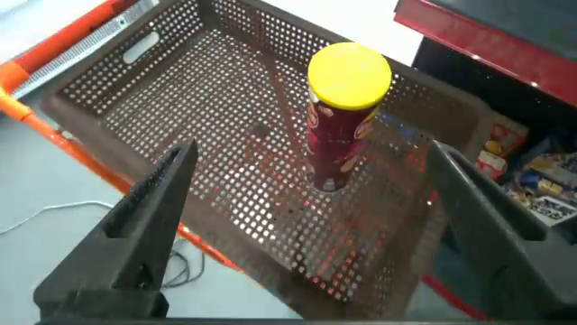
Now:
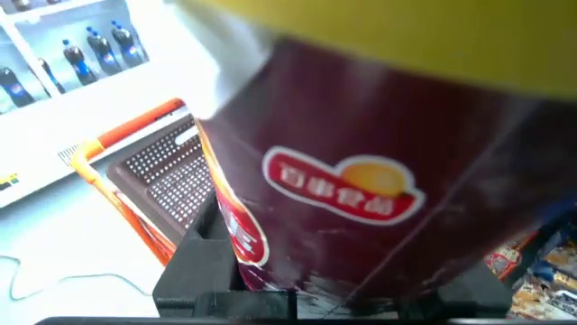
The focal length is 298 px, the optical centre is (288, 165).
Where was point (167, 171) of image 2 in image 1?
[121, 97]
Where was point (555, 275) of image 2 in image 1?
[540, 182]
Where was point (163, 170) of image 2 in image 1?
[116, 96]
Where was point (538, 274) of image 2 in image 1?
[524, 184]
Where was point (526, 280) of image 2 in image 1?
[510, 188]
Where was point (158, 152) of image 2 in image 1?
[104, 74]
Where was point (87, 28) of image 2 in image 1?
out of view
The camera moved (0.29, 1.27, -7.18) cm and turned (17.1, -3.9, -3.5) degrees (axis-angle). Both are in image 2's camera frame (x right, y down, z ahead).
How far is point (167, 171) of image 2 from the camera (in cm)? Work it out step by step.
In image 1: (121, 97)
Lens distortion: small
Corrected for the turn = (121, 97) rotated by (-17.1, 3.9, 3.5) degrees = (152, 179)
Parallax in x = 152 - 167 = -15 px
Pixels from centre = 152 - 288 = -136 px
Depth = (focal length * move right - pixels from centre * move ahead) / parallax = (298 * 0.29 - (-136) * (-7.18)) / (-15) = (86.42 - 976.48) / (-15) = -890.06 / (-15) = 59.3 cm
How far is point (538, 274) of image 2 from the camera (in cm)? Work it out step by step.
In image 1: (524, 184)
Lens distortion: small
Corrected for the turn = (524, 184) rotated by (-17.1, 3.9, 3.5) degrees = (575, 300)
Parallax in x = 575 - 538 = 37 px
Pixels from centre = 575 - 288 = 287 px
Depth = (focal length * move right - pixels from centre * move ahead) / parallax = (298 * 0.29 - 287 * (-7.18)) / 37 = (86.42 - (-2060.66)) / 37 = 2147.08 / 37 = 58.0 cm
